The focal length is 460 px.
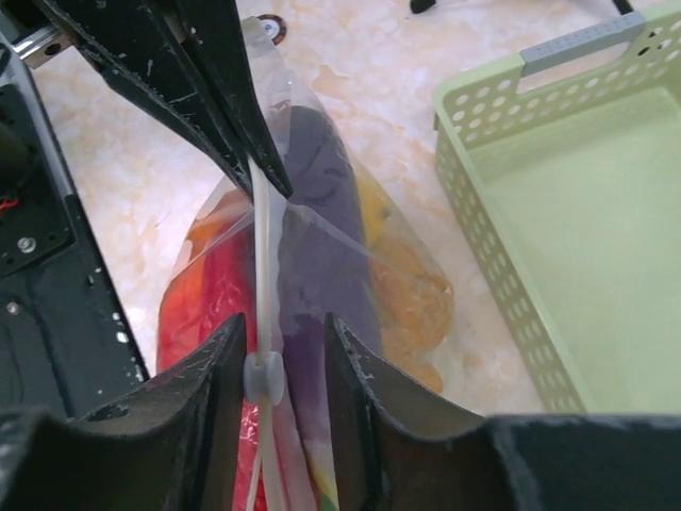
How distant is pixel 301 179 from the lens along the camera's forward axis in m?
0.18

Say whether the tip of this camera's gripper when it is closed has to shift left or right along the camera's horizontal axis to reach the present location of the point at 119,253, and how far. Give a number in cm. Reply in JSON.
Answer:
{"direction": "left", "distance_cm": 16.7}

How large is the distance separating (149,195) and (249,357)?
0.981 ft

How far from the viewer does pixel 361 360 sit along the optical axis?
101 mm

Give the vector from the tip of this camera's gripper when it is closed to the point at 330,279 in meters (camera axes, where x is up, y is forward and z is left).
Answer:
(0.013, 0.018, -0.014)

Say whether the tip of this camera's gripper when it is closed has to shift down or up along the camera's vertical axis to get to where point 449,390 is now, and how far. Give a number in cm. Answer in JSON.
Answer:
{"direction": "down", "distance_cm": 7.0}

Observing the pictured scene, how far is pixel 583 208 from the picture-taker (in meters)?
0.35

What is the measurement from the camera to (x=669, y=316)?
0.33 metres

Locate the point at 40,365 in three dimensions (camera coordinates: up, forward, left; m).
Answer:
(-0.085, 0.333, 0.232)

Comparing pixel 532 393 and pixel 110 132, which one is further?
pixel 110 132

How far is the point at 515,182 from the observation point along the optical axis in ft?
1.20

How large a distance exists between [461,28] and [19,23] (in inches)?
14.70

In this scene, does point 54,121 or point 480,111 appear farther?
point 54,121

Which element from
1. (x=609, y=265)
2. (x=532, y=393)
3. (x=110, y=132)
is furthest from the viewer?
(x=110, y=132)

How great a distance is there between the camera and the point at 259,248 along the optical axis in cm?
14.3

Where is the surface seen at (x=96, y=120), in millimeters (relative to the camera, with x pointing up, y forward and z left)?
(128, 415, 231)

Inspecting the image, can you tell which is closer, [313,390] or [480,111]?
[313,390]

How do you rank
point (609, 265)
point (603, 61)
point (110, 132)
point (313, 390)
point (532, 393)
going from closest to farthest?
point (313, 390) → point (532, 393) → point (609, 265) → point (603, 61) → point (110, 132)

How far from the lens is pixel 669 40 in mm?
333

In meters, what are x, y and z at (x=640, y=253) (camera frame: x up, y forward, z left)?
(0.001, 0.341, -0.209)

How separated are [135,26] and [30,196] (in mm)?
352

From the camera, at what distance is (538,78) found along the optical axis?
1.281 ft

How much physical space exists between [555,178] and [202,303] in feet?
0.97

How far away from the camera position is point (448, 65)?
407 millimetres

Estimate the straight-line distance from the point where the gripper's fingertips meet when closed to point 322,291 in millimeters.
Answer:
20

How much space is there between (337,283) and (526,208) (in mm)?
240

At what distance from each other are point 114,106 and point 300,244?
356 mm
